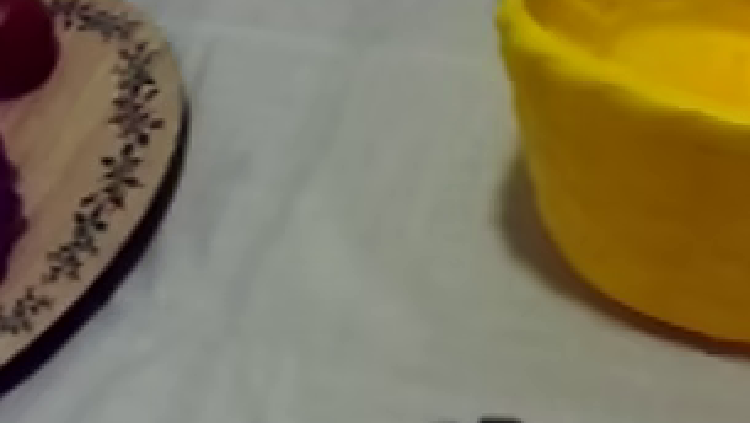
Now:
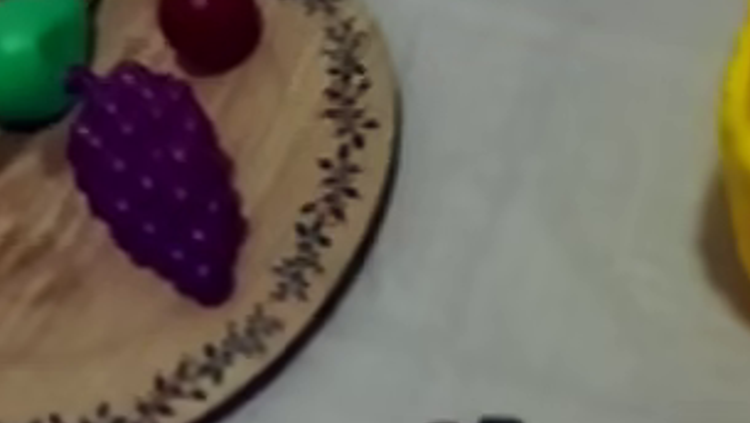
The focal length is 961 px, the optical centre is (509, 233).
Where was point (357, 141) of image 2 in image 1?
[141, 139]
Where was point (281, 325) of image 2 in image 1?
[50, 303]
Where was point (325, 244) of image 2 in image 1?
[102, 229]
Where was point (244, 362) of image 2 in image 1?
[9, 340]
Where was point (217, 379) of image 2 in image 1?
out of view
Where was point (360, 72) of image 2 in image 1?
[149, 83]
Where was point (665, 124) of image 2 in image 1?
[458, 120]
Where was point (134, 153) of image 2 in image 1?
out of view
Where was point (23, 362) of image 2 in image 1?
out of view
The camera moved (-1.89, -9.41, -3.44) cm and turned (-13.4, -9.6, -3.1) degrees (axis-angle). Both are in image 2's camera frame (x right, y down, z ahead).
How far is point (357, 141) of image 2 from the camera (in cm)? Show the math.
In image 1: (141, 139)
Lens distortion: too large to triangulate
Estimated depth ≈ 41.0 cm
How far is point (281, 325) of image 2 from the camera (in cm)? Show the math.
In image 1: (50, 303)
Lens distortion: too large to triangulate
Estimated depth ≈ 36.6 cm
